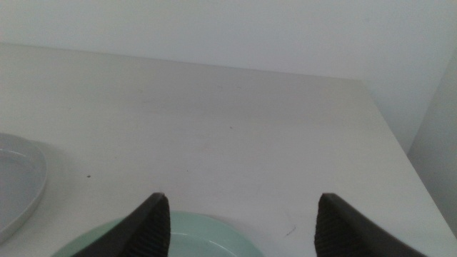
How far should I advance the hand so its fingertips are level with the grey-blue bowl at (18, 178) (millimeters)?
194 mm

How much do the fingers need to go left or right to get in line with the grey-blue bowl at (18, 178) (millimeters)?
224 mm to the left

